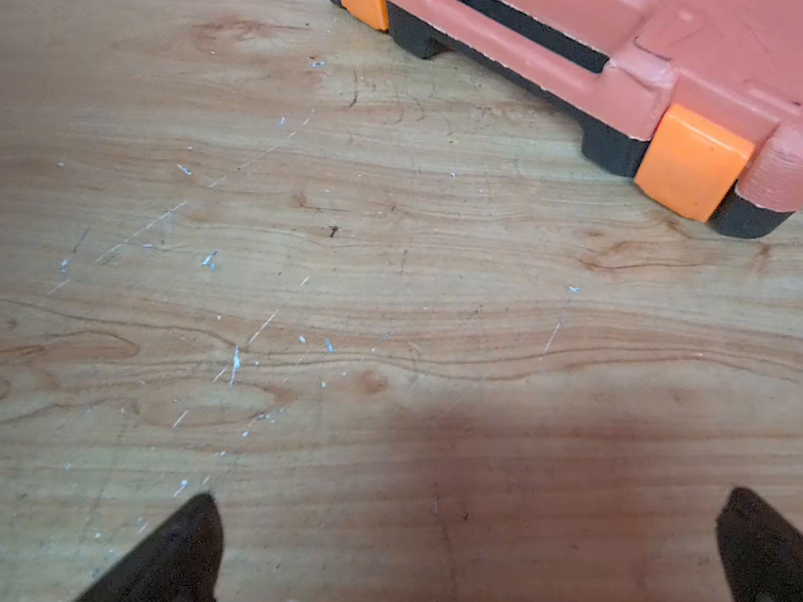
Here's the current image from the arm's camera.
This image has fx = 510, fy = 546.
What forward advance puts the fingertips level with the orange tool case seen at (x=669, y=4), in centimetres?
18.2 centimetres.

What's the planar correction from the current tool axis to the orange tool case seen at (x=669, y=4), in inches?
Right: 3.3 inches; up: 2.7 inches.

